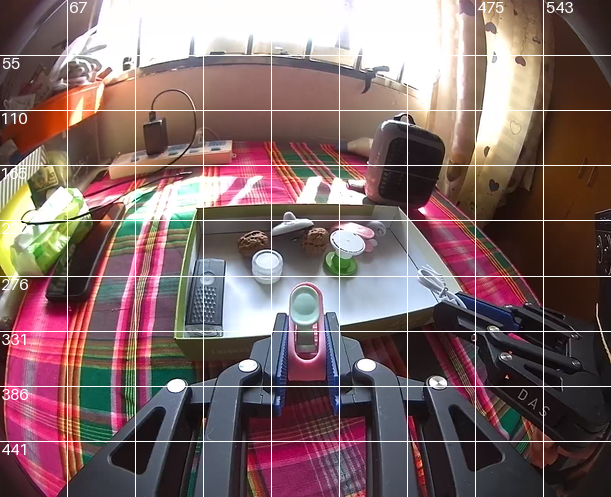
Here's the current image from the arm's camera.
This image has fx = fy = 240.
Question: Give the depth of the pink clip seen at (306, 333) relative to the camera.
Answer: The depth is 4.2 inches.

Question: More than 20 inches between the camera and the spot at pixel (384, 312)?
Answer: No.

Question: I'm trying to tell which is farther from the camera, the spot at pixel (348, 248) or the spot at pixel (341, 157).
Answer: I'd go with the spot at pixel (341, 157).

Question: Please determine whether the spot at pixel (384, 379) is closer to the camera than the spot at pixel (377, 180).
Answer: Yes.

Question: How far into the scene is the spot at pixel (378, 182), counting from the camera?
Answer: Roughly 12.5 inches from the viewpoint.

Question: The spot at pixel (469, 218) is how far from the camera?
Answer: Close to 15.6 inches.

